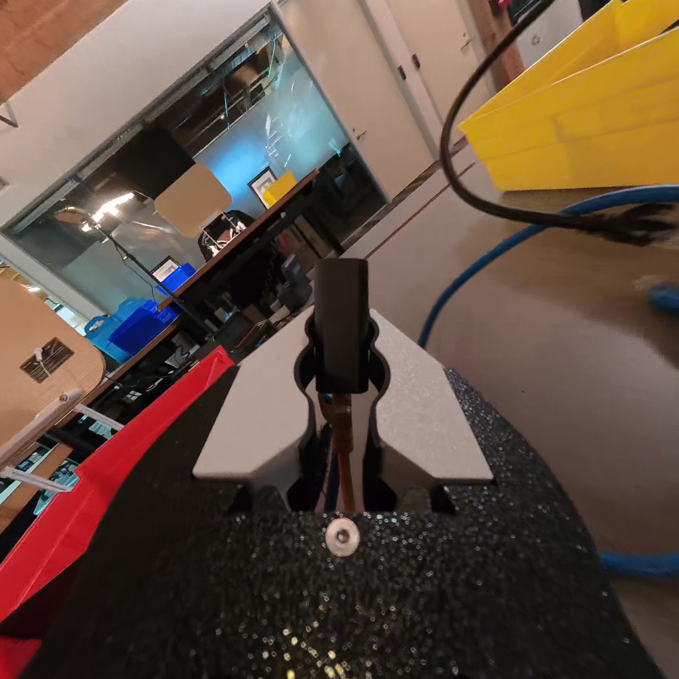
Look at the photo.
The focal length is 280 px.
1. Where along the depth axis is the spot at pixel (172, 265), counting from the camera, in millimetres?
Looks like 2441 millimetres.
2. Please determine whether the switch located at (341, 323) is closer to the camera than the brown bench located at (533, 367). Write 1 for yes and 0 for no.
1
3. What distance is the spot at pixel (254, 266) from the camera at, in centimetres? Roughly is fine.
Roughly 177 centimetres from the viewpoint.
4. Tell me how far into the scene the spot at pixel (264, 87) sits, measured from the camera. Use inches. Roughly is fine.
Estimated at 131 inches.
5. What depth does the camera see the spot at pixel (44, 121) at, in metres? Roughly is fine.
Depth: 2.79 metres.
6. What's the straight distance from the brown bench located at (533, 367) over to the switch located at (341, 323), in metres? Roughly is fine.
Estimated: 0.15 metres.
